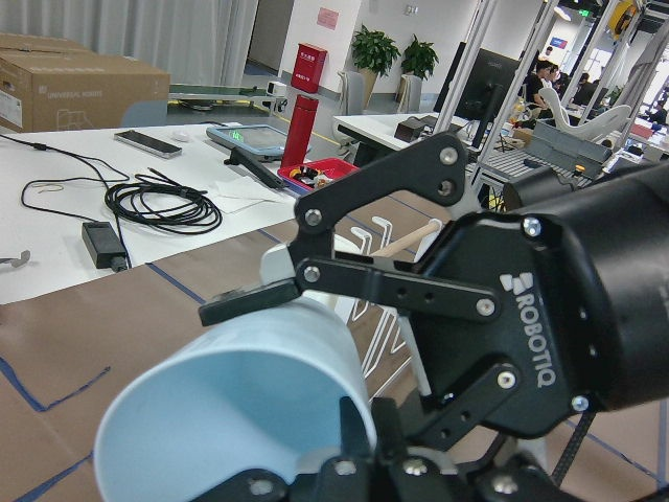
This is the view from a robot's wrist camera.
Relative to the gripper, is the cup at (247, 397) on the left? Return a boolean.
True
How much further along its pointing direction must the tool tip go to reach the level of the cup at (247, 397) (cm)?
Around 3.9 centimetres to go.
